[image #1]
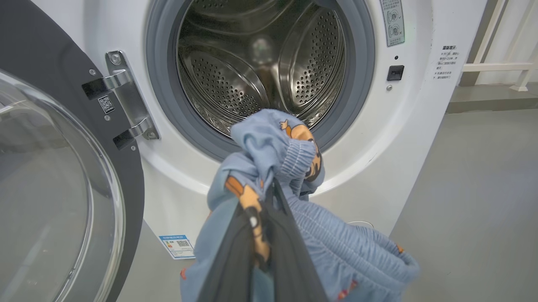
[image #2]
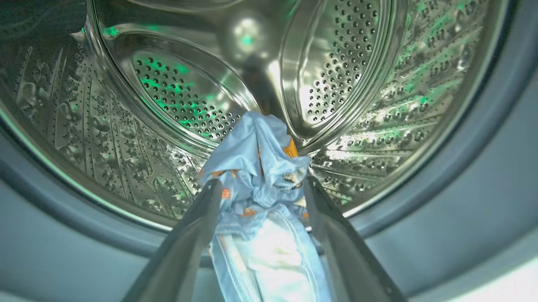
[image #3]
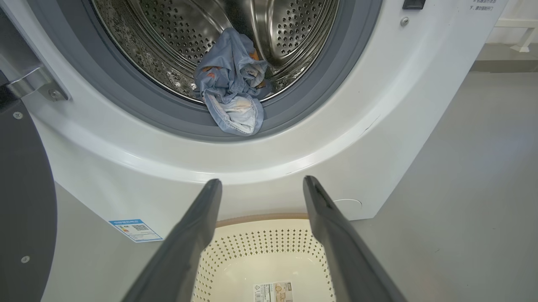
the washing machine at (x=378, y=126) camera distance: 11 in
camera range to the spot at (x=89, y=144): 10 in
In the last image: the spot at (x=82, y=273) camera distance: 17 in
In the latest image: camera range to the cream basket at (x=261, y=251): 17 in
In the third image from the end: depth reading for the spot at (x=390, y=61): 11 in
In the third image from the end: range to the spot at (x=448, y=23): 9 in
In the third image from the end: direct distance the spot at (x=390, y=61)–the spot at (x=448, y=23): 3 in
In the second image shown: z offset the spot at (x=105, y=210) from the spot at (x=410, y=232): 1 in
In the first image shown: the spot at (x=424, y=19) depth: 10 in
